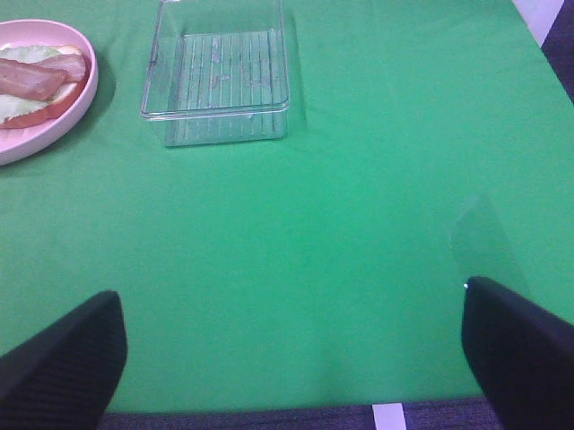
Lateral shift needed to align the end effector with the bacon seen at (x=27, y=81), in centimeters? left 25.1 cm
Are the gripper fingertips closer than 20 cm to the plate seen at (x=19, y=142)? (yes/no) no
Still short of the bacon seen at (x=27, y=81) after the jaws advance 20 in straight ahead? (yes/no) no
